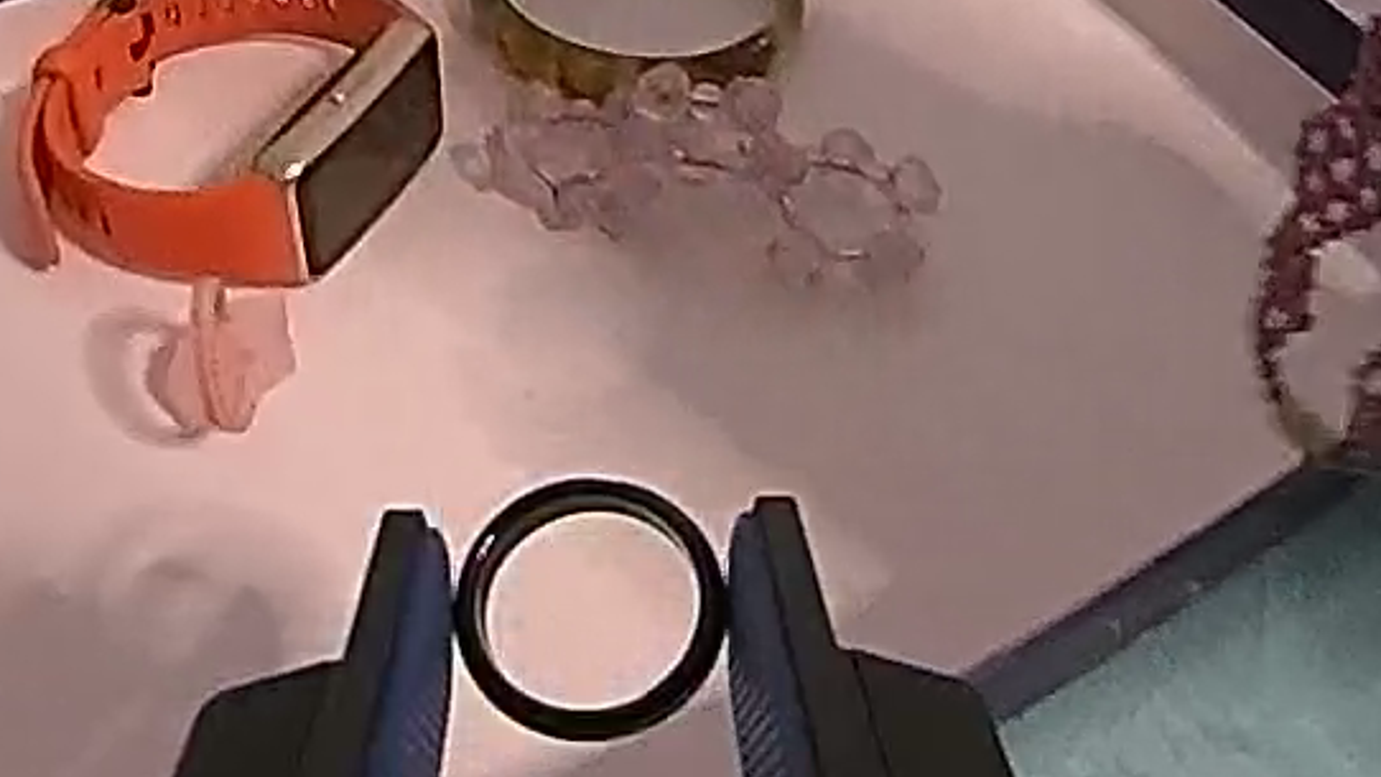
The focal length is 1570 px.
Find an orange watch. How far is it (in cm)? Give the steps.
Pixel: (360, 136)
Opposite edges: (16, 123), (442, 123)
Size in pixels = 442 - 16 = 426 px
Real size ≈ 6.9 cm
Distance from the camera = focal length × real size / size in pixels = 1570 × 6.9 / 426 = 25.4 cm
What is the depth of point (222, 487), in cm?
21.0
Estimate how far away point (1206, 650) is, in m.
0.199
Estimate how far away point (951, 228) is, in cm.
25.9
